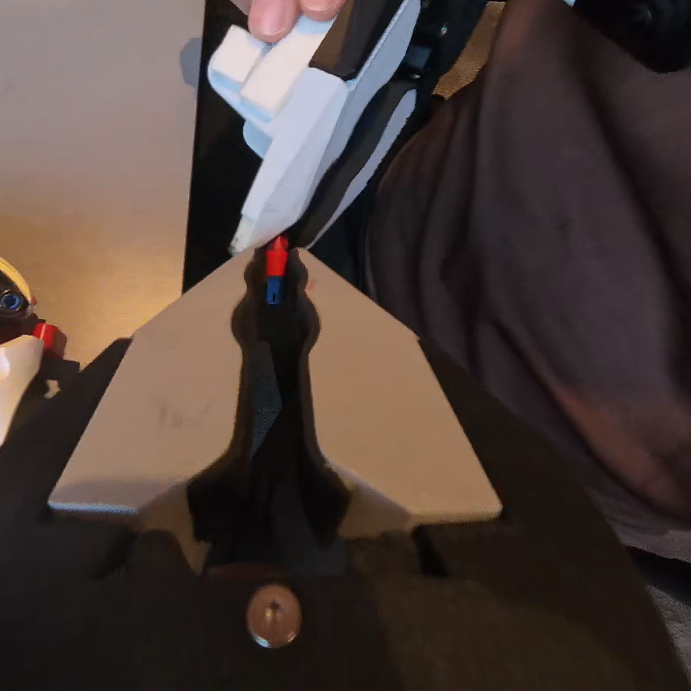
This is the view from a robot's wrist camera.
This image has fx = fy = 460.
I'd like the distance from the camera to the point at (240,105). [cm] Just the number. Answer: 14.8
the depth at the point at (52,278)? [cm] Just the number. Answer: 18.4
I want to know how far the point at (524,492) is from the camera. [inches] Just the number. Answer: 2.9
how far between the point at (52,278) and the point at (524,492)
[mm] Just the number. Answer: 197
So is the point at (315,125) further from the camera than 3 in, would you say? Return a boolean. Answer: True
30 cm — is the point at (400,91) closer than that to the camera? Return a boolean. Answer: True
